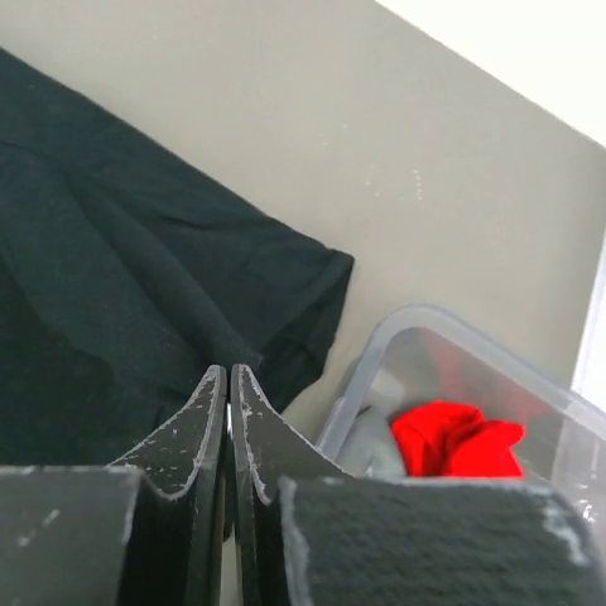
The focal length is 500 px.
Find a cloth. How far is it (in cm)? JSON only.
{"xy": [446, 438], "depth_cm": 38.1}
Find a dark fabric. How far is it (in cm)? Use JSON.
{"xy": [17, 224], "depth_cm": 31.4}
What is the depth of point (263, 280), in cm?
37.6
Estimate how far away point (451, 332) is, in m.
0.324
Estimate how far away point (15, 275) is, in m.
0.329
